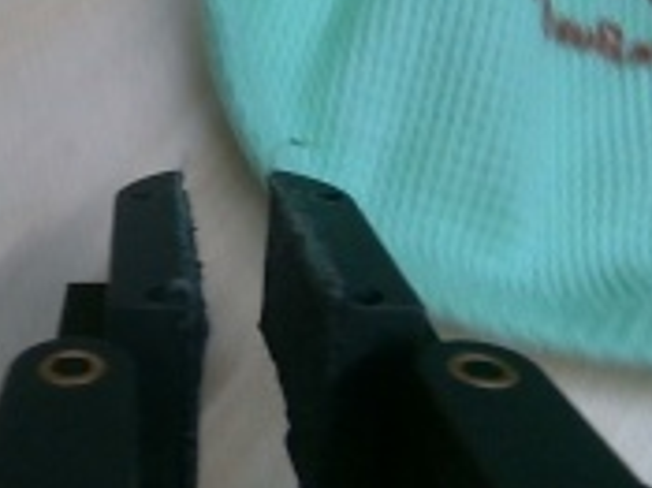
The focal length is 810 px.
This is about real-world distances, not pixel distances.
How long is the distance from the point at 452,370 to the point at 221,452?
0.056m

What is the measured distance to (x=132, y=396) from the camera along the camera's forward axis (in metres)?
0.067

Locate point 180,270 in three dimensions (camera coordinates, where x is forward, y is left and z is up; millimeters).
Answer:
(81, 15, -3)

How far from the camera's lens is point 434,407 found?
0.071m

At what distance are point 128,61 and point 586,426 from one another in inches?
3.76

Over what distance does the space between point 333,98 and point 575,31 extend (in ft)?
0.163

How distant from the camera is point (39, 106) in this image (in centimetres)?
12.8

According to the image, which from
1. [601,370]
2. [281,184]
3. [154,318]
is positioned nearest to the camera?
[154,318]

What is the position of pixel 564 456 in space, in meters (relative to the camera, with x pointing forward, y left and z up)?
(0.065, -0.017, -0.015)

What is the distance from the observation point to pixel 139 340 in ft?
0.247

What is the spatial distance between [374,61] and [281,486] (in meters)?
0.065

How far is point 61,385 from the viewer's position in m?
0.067

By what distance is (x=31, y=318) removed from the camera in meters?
0.118

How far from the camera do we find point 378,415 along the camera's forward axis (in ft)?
0.259

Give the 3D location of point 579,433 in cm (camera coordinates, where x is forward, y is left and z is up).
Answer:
(6.8, -1.9, -1.4)

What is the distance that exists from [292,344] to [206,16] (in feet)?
0.223

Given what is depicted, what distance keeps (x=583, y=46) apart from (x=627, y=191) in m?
0.027

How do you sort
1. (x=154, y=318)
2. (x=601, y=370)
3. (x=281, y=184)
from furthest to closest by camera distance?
(x=601, y=370) > (x=281, y=184) > (x=154, y=318)

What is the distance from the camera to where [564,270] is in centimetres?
12.3

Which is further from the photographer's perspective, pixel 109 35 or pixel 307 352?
pixel 109 35

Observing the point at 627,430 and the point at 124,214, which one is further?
the point at 627,430

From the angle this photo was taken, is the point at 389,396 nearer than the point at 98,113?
Yes

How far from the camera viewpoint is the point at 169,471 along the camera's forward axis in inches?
2.99
